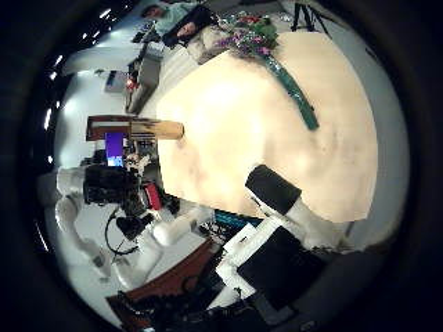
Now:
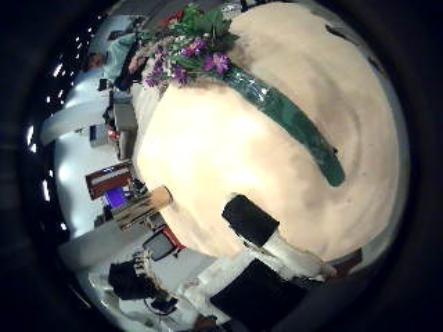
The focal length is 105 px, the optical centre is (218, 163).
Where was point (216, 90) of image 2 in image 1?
[254, 65]
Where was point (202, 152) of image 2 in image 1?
[231, 96]
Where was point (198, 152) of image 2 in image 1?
[228, 96]
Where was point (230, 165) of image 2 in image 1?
[248, 106]
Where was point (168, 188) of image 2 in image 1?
[183, 125]
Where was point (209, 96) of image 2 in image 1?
[250, 67]
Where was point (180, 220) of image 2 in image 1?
[180, 158]
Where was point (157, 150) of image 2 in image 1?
[189, 92]
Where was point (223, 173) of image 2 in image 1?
[241, 111]
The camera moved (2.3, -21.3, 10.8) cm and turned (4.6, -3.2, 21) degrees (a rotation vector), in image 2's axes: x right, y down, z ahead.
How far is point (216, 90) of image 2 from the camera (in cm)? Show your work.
Same point in image 1: (254, 65)
Lens distortion: too large to triangulate
Estimated depth ≈ 21.2 cm
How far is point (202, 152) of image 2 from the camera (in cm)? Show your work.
Same point in image 1: (231, 96)
Lens distortion: too large to triangulate
Estimated depth ≈ 28.6 cm
